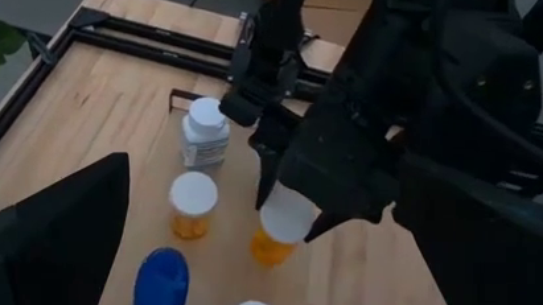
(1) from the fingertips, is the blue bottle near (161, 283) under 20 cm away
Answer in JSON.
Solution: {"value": false}
